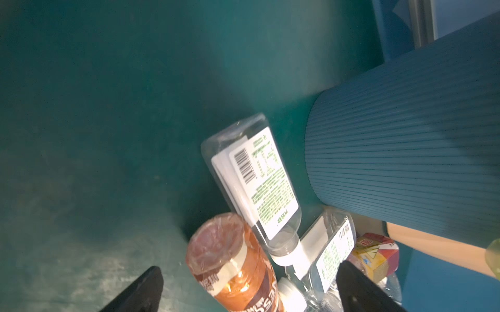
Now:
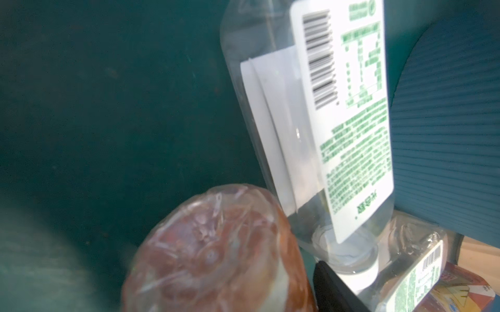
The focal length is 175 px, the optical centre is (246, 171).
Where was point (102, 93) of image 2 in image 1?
[155, 194]
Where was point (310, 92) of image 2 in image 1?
[242, 178]
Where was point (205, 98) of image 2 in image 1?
[198, 181]
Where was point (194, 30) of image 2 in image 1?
[189, 154]
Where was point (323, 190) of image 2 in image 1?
[256, 216]
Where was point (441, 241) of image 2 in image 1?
[348, 221]
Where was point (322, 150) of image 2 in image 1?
[252, 199]
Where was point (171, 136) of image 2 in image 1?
[185, 203]
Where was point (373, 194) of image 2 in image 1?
[285, 212]
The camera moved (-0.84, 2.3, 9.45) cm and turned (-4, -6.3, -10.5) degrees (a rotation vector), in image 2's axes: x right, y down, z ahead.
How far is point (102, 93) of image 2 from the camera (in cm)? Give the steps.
Same point in image 1: (155, 194)
Lens distortion: small
Without the rotation = (155, 194) rotated by (4, 6.3, 10.5) degrees = (177, 167)
Shift in x = 177 - 102 = 75 px
Pixels from centre = 177 - 246 = -69 px
Depth = (focal length * move right - pixels from centre * move ahead) / shift = (175 * (-0.84) - (-69) * 9.45) / 75 = (-147 - (-652.05)) / 75 = 505.05 / 75 = 6.7 cm
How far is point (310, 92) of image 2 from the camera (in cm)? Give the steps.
Same point in image 1: (242, 178)
Lens distortion: small, but non-square pixels can throw off triangulation
Depth: about 6.2 cm
